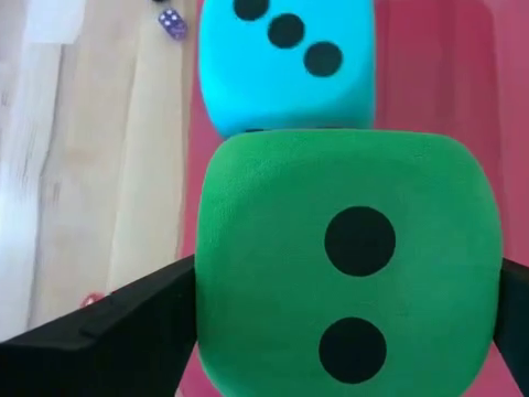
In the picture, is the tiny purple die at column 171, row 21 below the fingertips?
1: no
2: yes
1
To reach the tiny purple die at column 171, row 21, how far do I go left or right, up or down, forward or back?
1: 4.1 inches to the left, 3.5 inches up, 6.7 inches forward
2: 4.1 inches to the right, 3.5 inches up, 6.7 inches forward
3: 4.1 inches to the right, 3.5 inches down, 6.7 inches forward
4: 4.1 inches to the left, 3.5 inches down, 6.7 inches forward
1
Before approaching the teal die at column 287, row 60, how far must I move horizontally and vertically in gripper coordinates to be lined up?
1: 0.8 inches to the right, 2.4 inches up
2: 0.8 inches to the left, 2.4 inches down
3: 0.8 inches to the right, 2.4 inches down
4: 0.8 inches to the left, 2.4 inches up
4
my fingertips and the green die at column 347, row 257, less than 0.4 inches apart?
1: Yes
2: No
2
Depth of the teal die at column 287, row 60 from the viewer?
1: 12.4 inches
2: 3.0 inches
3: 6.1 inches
3
